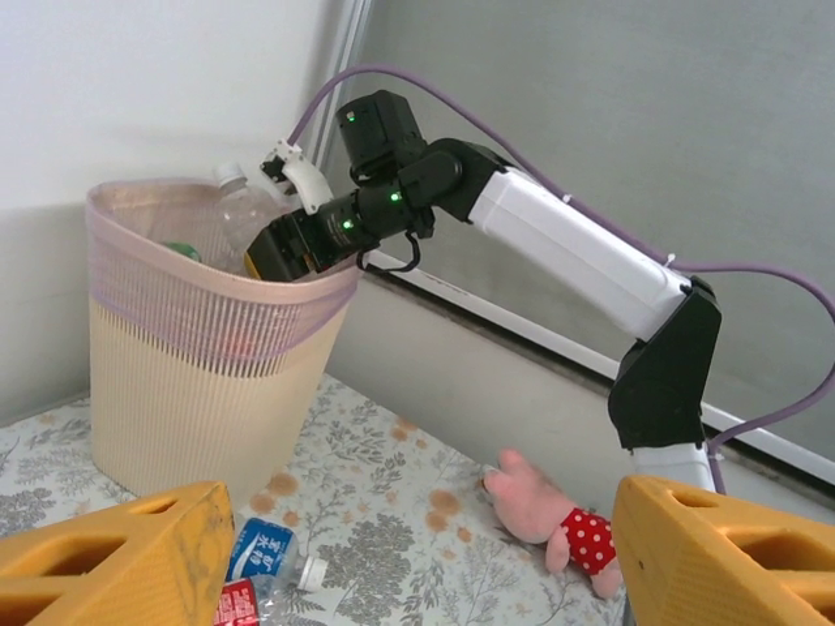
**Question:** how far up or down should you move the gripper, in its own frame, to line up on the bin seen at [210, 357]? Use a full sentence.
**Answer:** The TCP, moving up or down in the gripper's frame to center on the bin seen at [210, 357], needs to go 0.158 m down.

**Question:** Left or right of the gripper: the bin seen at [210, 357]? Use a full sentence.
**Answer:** The lateral correction needed for the bin is to the left.

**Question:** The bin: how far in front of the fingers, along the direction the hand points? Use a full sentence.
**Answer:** The gripper's remaining advance to be level with the bin is 0.322 m.

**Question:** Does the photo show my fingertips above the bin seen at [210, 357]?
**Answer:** No.

